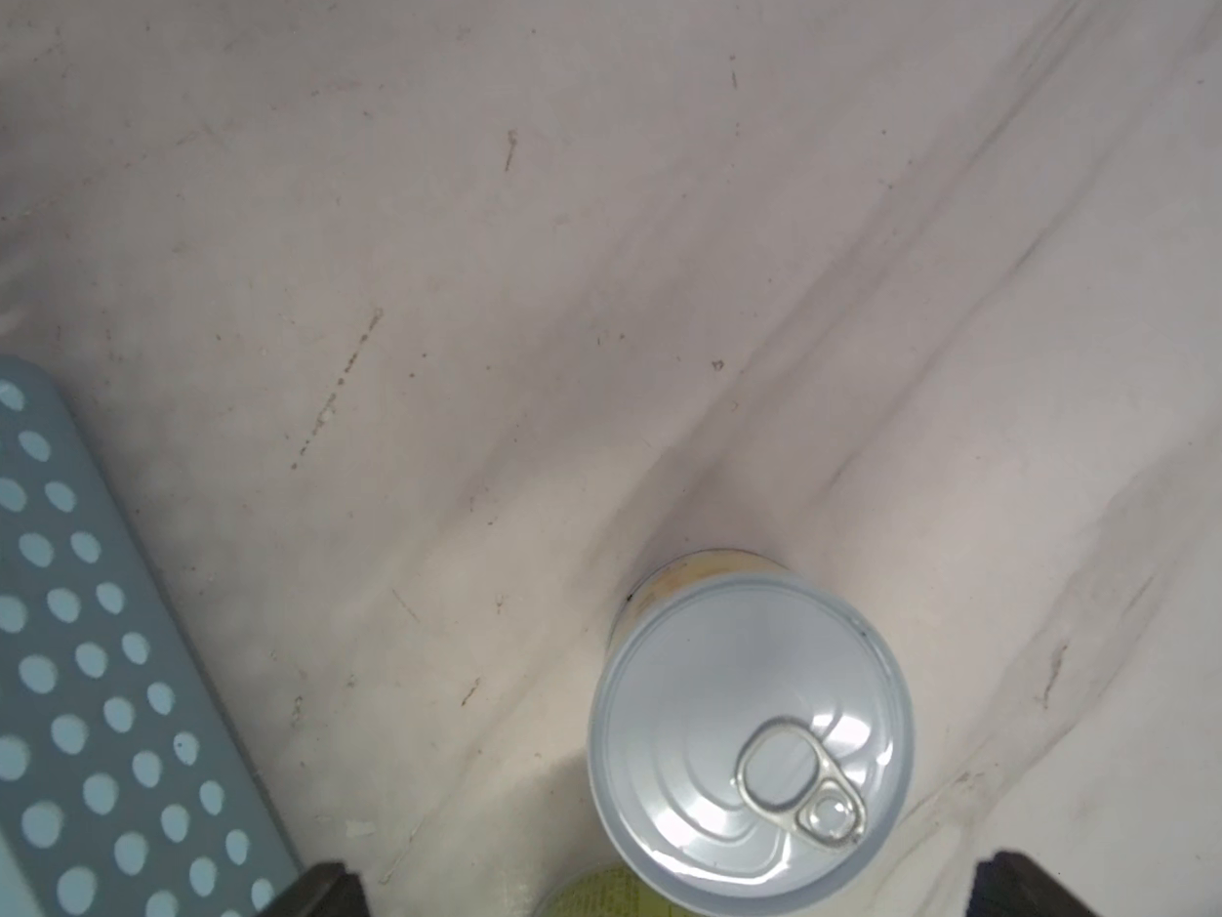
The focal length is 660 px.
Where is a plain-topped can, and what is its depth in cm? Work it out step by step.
Location: (754, 717)
Endpoints: (707, 913), (794, 574)
Apparent size = √((794 - 707)² + (913 - 574)²) = 350 px
Actual size ≈ 7.6 cm
Distance from the camera = focal length · actual size / apparent size = 660 · 7.6 / 350 = 14.3 cm
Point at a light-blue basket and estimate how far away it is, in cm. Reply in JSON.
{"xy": [13, 839], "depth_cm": 12.8}
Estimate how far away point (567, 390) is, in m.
0.21
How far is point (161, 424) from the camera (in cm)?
20.5
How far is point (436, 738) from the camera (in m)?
0.21
